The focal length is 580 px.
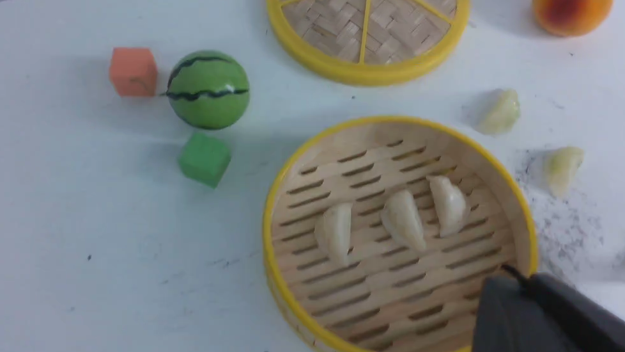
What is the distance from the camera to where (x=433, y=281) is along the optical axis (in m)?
0.493

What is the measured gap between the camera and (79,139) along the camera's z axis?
0.570 meters

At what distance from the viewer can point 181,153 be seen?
0.529 meters

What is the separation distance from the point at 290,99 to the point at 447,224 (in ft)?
0.691

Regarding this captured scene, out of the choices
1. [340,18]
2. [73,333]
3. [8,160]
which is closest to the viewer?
[73,333]

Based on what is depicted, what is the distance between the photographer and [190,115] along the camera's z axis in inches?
20.96

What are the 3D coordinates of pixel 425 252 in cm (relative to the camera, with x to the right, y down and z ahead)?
(9.7, 6.6, 50.2)

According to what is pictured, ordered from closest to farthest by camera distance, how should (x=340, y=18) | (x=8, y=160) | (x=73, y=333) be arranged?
(x=73, y=333) < (x=8, y=160) < (x=340, y=18)

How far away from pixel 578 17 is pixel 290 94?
0.306 metres

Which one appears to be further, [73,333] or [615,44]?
[615,44]

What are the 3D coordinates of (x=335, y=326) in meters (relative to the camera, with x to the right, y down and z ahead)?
(0.018, 0.123, 0.471)

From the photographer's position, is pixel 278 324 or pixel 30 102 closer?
pixel 278 324

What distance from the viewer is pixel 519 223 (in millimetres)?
493

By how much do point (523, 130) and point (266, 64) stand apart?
0.276m

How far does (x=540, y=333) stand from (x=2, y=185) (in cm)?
55.9

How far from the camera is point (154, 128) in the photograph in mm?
579

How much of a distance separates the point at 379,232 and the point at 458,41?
0.854ft

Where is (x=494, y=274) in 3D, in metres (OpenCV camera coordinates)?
(0.155, 0.084, 0.499)

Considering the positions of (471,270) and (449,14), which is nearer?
(471,270)

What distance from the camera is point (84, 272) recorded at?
51.1 cm

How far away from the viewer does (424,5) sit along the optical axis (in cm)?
62.5

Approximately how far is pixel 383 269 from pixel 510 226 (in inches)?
4.55

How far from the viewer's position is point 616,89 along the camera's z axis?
2.052ft
